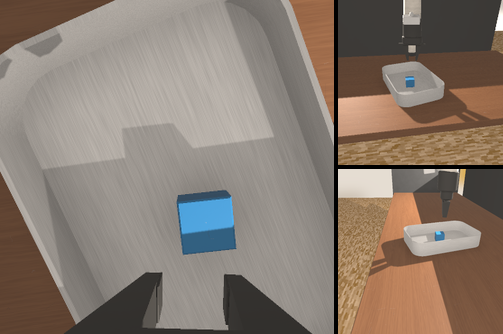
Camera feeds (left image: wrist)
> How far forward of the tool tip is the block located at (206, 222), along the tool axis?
7.6 cm
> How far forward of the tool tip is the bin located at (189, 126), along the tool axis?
11.2 cm
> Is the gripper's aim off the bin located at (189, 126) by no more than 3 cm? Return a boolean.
false
